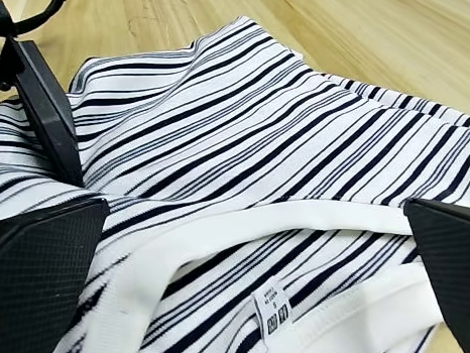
Please, the length of the small white label? Report lengths in centimetres. Answer: Lengthwise, the small white label comes in at around 1.8 cm.
Quick check: the small white label wider than 3 cm? Answer: no
what is distance between the small white label at column 274, row 316 and the striped fabric at column 220, row 124
Report lengths in centimetres. Answer: Straight-line distance, the small white label at column 274, row 316 to the striped fabric at column 220, row 124: 11.1 cm.
quick check: the small white label or the striped fabric closer to cam? Answer: Checking the small white label against the striped fabric, the one with less depth is the small white label.
